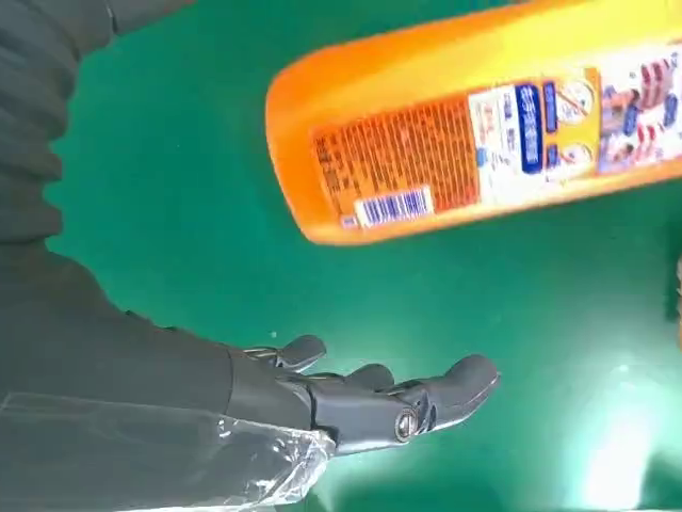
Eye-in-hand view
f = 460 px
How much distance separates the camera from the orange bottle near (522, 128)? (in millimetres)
193 mm.
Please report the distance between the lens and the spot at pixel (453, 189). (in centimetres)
21.2 cm.
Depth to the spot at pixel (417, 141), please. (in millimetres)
199 mm.
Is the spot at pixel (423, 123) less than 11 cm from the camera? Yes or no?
No.
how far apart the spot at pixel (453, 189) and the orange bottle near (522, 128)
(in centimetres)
4.0 cm.
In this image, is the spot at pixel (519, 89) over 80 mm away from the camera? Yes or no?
Yes.
